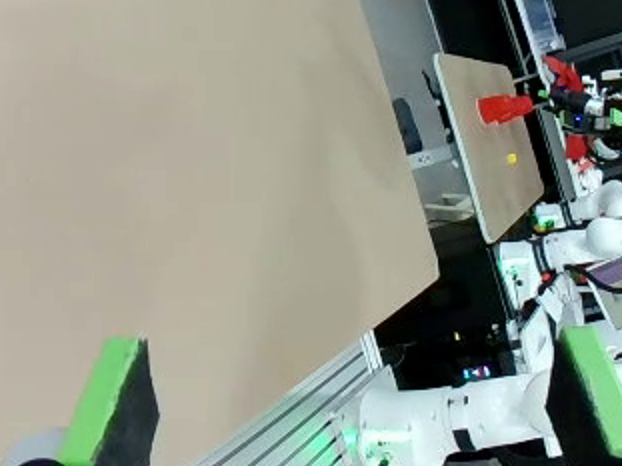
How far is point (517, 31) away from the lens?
166.53 inches

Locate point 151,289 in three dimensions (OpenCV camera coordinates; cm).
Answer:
(-14.2, 5.1, 63.4)

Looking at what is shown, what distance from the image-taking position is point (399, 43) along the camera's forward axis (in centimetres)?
408.2

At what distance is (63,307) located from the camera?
21.21 inches

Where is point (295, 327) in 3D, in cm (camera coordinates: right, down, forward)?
(-1.9, 10.8, 82.7)

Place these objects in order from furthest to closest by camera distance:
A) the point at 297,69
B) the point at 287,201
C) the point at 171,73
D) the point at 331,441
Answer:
the point at 331,441 > the point at 297,69 > the point at 287,201 > the point at 171,73

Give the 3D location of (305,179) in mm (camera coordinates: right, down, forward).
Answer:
(-8, -69, 934)

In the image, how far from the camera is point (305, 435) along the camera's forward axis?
3.410 ft

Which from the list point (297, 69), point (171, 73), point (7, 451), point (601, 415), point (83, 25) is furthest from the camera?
point (297, 69)

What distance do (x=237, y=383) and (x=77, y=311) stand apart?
210 millimetres

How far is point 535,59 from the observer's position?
407.6cm

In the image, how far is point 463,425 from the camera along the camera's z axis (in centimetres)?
110.1

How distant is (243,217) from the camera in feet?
2.59

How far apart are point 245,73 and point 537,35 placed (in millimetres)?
3811

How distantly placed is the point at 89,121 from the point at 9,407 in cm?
25.8

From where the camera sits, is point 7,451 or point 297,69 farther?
point 297,69

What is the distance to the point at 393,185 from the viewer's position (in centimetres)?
121.4

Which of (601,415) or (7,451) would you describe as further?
(7,451)

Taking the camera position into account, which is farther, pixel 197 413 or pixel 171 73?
pixel 171 73

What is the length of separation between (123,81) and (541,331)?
2082 millimetres

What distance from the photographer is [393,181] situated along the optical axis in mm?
1217

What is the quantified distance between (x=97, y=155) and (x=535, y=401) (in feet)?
2.51

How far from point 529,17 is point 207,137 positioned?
154.54 inches
